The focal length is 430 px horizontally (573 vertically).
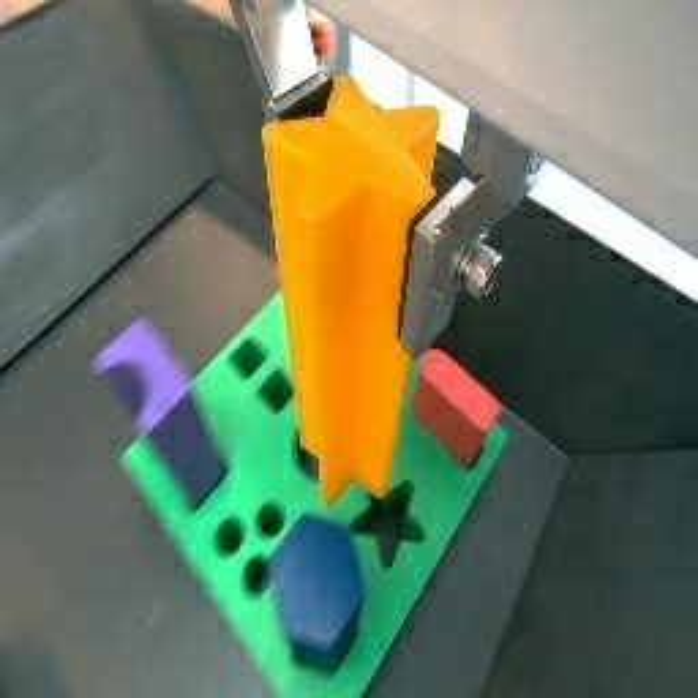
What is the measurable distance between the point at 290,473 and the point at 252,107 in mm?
305

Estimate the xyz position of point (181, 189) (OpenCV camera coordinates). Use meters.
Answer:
(-0.206, -0.154, 0.547)

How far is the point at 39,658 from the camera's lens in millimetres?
331

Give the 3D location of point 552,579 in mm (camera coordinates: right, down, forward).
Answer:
(170, 140, 340)

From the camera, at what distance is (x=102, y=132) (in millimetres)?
495

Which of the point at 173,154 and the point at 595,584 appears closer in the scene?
the point at 595,584

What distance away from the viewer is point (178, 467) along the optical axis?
0.951 feet

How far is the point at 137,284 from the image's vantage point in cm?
49.3

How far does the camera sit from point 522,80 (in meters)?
0.07

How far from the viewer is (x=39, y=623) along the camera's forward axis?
34.1 cm

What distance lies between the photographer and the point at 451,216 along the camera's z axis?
107 mm

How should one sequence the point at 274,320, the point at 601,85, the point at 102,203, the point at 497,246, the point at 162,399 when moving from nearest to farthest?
the point at 601,85 → the point at 162,399 → the point at 497,246 → the point at 274,320 → the point at 102,203

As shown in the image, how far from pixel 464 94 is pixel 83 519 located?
0.42 metres

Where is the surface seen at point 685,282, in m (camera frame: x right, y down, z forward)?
(0.286, -0.041, 0.350)

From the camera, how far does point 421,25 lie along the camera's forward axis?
0.08 m

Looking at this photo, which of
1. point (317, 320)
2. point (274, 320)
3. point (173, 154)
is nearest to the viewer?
point (317, 320)

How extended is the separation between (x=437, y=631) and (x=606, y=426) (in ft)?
0.65

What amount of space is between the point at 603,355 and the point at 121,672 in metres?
0.43

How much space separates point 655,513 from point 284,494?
0.28 metres

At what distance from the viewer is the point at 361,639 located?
0.964 ft

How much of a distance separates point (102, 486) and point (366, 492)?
0.809ft

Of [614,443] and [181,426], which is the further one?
[614,443]

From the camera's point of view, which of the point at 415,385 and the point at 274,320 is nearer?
the point at 415,385
